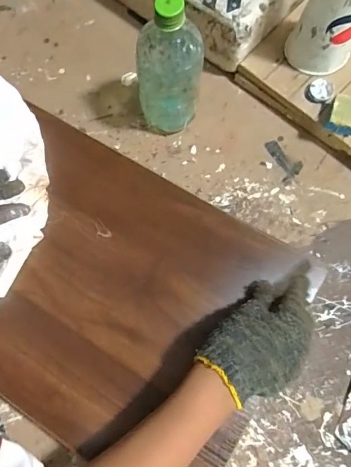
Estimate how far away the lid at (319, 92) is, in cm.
53.5
